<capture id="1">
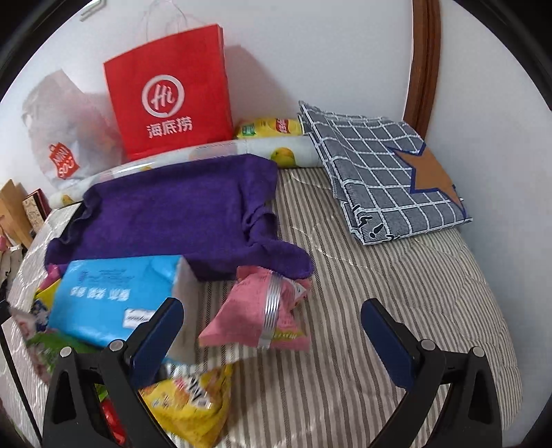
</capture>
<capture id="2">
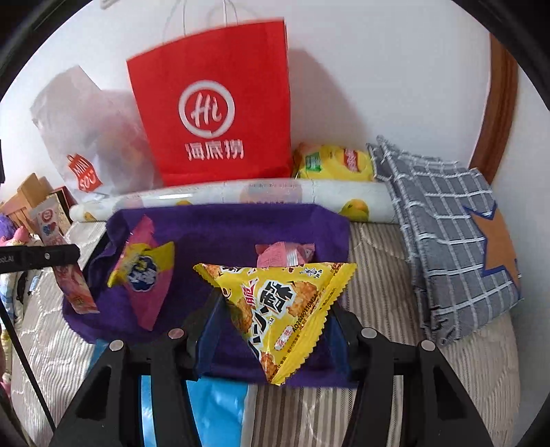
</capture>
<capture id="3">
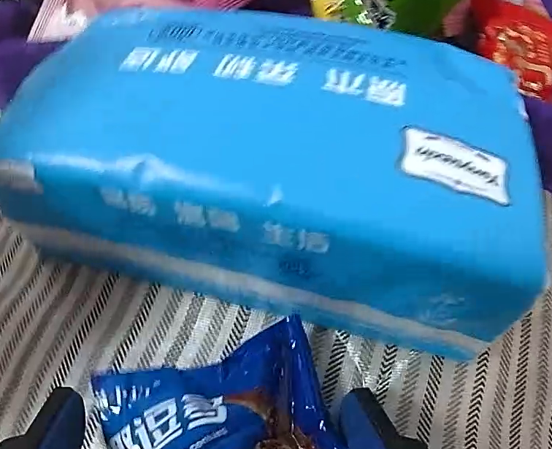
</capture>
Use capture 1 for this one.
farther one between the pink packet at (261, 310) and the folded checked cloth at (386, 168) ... The folded checked cloth
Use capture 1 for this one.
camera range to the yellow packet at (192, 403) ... 9 cm
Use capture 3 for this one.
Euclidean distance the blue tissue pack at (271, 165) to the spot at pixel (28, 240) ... 10 cm
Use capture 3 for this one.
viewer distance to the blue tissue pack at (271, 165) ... 10 cm
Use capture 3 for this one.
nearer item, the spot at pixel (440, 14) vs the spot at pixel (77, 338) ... The spot at pixel (77, 338)
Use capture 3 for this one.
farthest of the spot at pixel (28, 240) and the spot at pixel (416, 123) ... The spot at pixel (28, 240)
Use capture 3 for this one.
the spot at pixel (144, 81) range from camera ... 11 cm
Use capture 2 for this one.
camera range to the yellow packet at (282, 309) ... 10 cm
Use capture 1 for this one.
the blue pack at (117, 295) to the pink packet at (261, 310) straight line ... 12 cm
